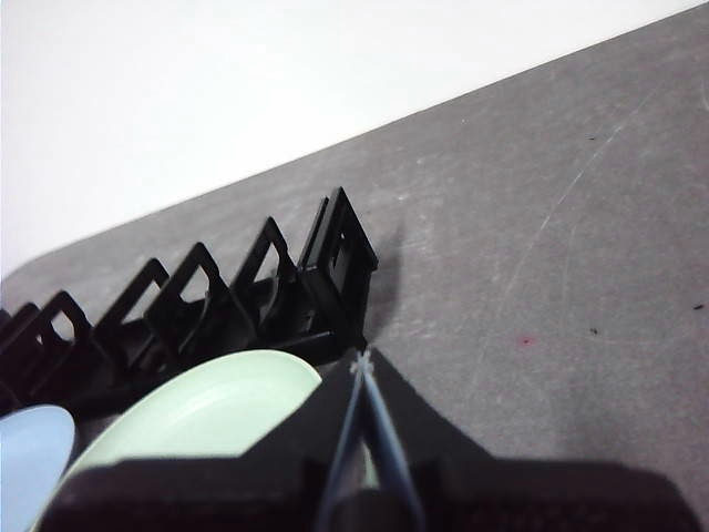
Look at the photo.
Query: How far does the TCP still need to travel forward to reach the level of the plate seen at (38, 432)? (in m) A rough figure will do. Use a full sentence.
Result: Ignoring sideways offset, the plate seen at (38, 432) is ahead of the fingertips along the approach axis by 0.22 meters.
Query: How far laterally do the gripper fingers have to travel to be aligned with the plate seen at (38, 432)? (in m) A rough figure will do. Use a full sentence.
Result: Laterally, the plate seen at (38, 432) lies away from the gripper tips by 0.27 meters left.
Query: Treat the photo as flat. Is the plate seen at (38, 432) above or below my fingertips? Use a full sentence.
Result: In the photo, the plate seen at (38, 432) is below the fingertips.
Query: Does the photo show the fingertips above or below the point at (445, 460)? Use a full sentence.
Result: In the photo, the fingertips are above the point at (445, 460).
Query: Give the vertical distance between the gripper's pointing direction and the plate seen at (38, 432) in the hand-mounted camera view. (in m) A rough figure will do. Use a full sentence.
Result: In the gripper frame, the vertical correction needed to align with the plate seen at (38, 432) is 0.21 meters down.
